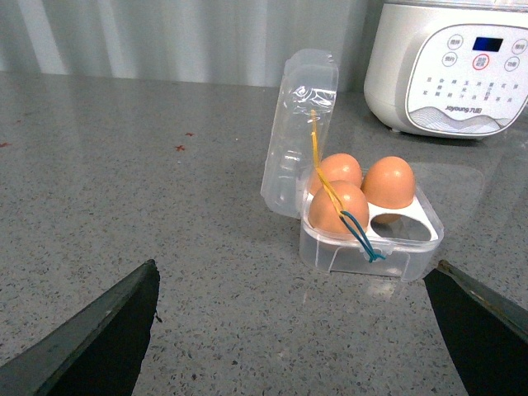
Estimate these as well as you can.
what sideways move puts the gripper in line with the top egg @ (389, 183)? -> 8.7 centimetres right.
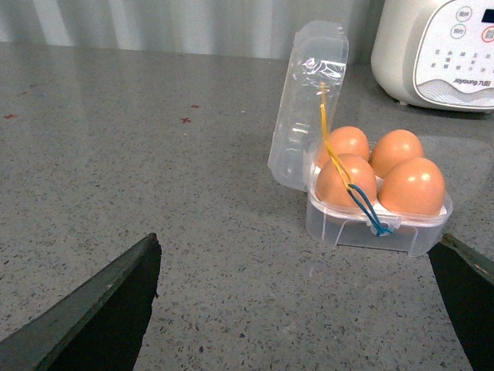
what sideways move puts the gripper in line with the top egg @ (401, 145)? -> 9.4 centimetres right.
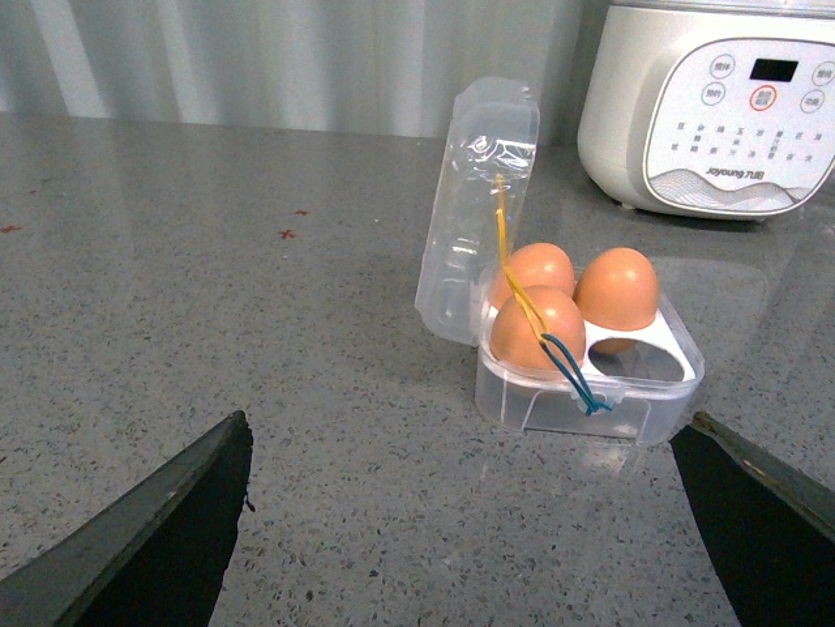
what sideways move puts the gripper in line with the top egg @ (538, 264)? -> 5.0 centimetres right.
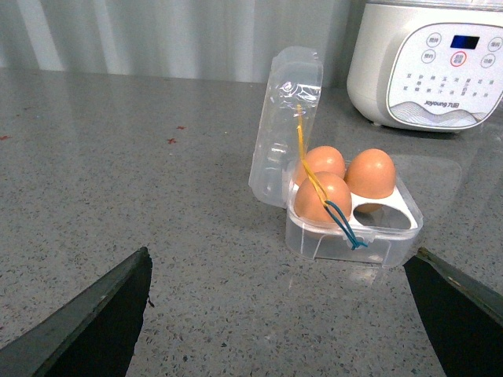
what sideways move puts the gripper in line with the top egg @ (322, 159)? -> 4.9 centimetres right.
